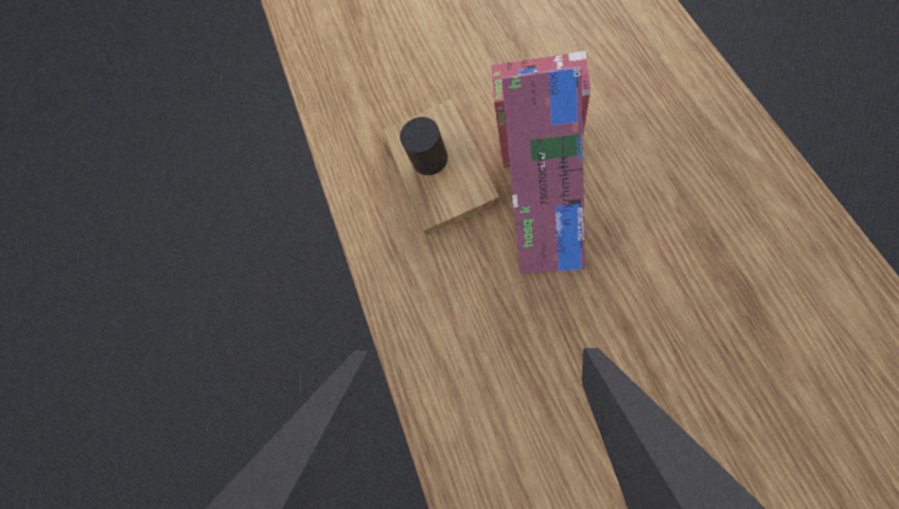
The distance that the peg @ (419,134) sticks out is 5.5 centimeters.
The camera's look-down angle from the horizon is 69 degrees.
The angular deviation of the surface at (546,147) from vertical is 44 degrees.
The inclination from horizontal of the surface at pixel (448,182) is 0 degrees.
